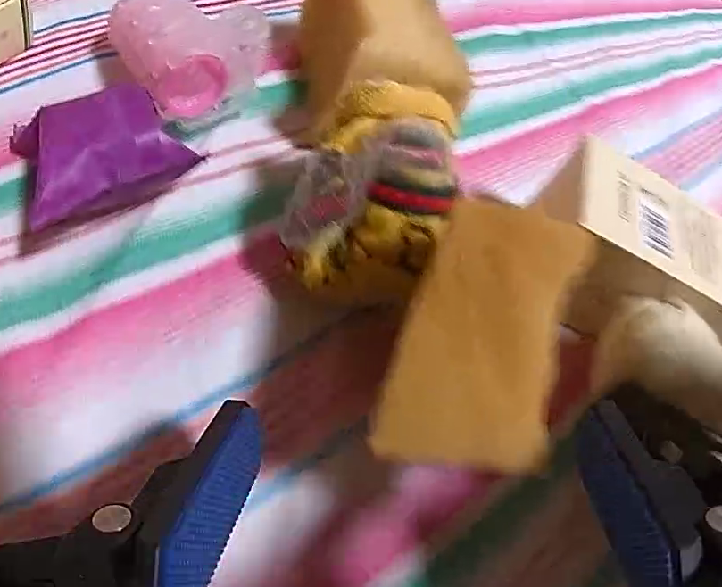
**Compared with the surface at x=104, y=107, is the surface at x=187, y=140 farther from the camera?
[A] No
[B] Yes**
B

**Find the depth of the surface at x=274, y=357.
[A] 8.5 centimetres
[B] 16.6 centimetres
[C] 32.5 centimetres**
B

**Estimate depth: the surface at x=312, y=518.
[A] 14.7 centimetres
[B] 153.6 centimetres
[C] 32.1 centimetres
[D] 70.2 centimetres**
A

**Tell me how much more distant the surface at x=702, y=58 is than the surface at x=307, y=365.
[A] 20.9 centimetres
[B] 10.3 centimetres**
A

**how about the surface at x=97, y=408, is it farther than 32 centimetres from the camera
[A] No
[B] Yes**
A

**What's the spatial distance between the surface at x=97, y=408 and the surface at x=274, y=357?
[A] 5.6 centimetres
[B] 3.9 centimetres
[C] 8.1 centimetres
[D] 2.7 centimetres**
A

